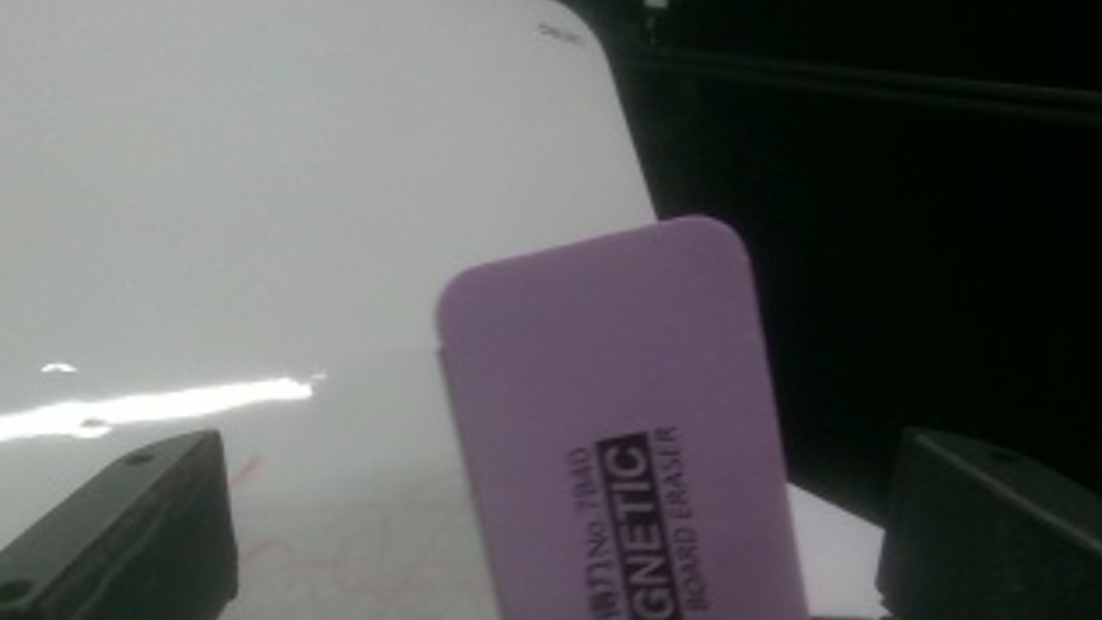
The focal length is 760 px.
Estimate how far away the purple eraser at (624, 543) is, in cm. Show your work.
True size ≈ 4.9 cm
Edges: (495, 571), (789, 509)
Size in the image = √((789 - 495)² + (571 - 509)²) = 300 px
Distance = focal length × true size / size in the image = 760 × 4.9 / 300 = 12.4 cm
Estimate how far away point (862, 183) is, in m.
1.259
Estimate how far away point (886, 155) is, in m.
1.226
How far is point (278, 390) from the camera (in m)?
0.209
